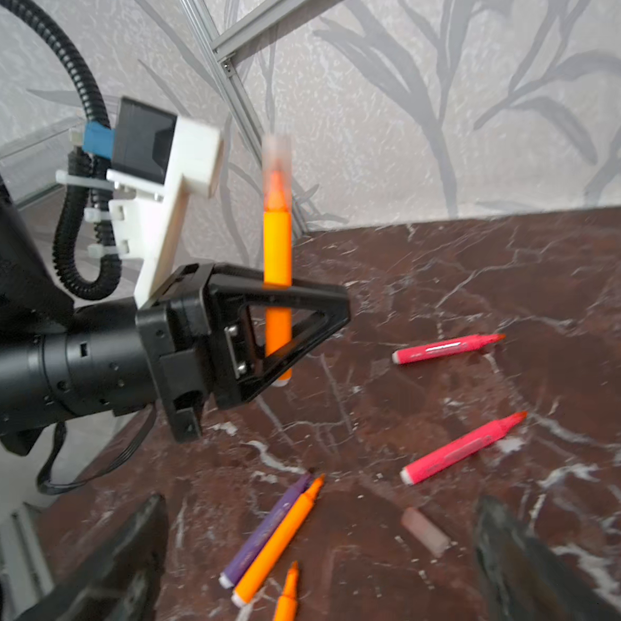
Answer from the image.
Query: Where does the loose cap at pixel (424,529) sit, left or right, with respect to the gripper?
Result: To bring the tool in line with the loose cap at pixel (424,529), nudge it right.
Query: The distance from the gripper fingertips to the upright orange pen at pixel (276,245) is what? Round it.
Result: The gap between the jaw tips and the upright orange pen at pixel (276,245) is about 13 cm.
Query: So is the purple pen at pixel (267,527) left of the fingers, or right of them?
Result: Measured against the claw, the purple pen at pixel (267,527) lies left.
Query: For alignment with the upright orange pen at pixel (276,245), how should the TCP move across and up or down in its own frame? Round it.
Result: In the gripper's frame, pointing the fingers straight at the upright orange pen at pixel (276,245) calls for a shift of 2 cm left and 3 cm up.
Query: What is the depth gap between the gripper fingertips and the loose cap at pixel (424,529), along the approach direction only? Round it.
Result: The approach-axis offset between the TCP and the loose cap at pixel (424,529) is 12 cm.
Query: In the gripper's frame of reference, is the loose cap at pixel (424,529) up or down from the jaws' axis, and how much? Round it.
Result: For the arm to point straight at the loose cap at pixel (424,529), its up/down shift in the gripper's frame is 19 cm down.
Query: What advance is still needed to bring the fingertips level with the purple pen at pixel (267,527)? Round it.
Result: In the gripper's forward direction, the gap from the tips to the purple pen at pixel (267,527) measures 15 cm.
